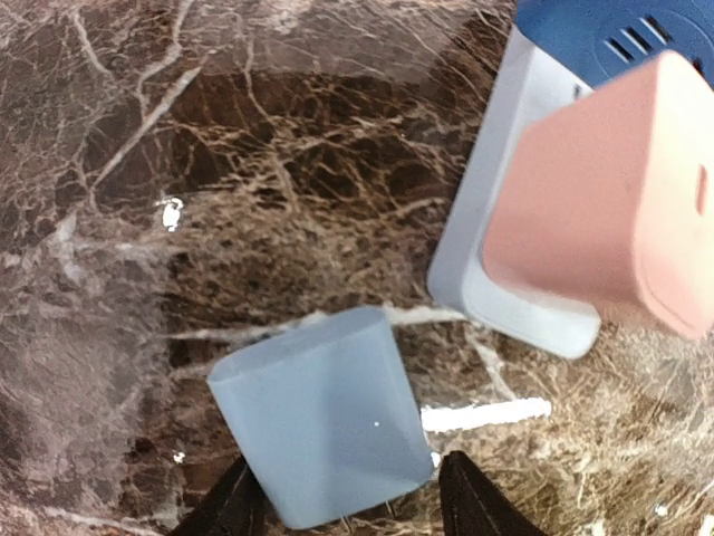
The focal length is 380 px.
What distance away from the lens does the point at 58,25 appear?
3.37 inches

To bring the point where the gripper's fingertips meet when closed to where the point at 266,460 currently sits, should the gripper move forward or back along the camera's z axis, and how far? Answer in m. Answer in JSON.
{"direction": "back", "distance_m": 0.017}

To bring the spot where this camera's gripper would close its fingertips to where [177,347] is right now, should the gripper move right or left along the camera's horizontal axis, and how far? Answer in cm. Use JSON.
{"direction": "left", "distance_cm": 4.9}

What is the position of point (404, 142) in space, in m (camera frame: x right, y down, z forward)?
(0.016, -0.036, 0.103)

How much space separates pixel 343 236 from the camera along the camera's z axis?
101 millimetres

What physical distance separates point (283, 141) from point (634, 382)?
15.6cm

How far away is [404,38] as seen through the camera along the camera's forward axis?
10.2 cm

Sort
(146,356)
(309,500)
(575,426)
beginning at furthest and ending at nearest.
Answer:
1. (575,426)
2. (146,356)
3. (309,500)

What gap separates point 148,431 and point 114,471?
0.073ft

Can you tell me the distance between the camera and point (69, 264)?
0.09 metres

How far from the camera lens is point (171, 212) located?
0.10m

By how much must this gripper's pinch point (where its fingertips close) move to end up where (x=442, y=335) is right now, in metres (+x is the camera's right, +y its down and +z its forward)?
(0.025, -0.035, 0.014)

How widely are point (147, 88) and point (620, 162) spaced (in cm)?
11.4

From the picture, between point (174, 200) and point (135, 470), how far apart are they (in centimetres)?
8.3

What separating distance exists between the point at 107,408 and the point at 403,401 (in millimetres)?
85

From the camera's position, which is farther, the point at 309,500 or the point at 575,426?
the point at 575,426

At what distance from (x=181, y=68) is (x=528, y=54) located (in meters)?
0.10

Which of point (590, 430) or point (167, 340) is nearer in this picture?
point (167, 340)

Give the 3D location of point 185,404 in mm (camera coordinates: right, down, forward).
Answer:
(-45, 38, 97)

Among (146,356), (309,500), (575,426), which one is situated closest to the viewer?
(309,500)

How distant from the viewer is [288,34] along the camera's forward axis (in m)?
0.10

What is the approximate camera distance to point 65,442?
91 mm

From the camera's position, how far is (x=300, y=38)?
3.85 inches

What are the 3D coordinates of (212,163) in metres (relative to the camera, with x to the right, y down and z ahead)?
(-0.036, -0.028, 0.096)

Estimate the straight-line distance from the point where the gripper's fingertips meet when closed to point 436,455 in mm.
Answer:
29

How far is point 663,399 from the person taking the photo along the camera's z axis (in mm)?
124
